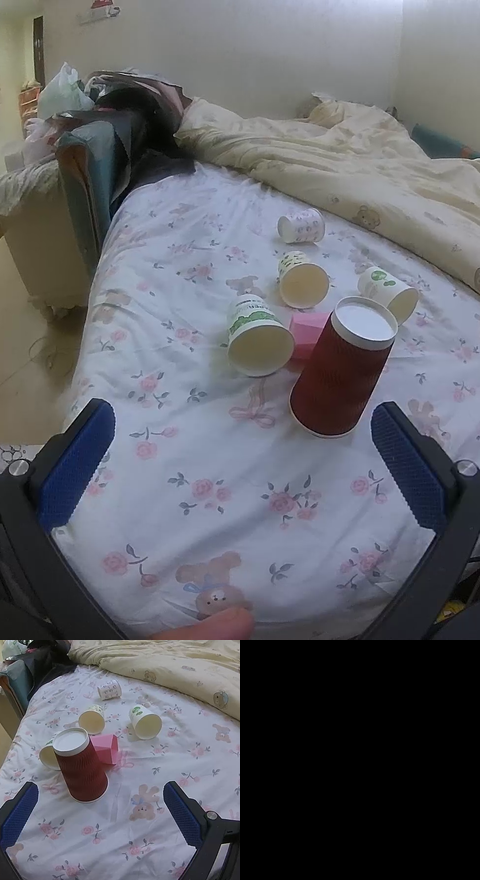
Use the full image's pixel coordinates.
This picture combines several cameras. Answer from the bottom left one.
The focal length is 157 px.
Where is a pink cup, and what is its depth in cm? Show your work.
Pixel: (107, 748)
Edges: (103, 734), (106, 764)
Span in the image = √((106 − 103)² + (764 − 734)²) = 30 px
Actual span ≈ 6.1 cm
Depth = focal length × actual span / span in the image = 157 × 6.1 / 30 = 31.9 cm
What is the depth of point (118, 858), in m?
0.182
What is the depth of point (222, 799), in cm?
19.9
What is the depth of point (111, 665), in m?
0.697
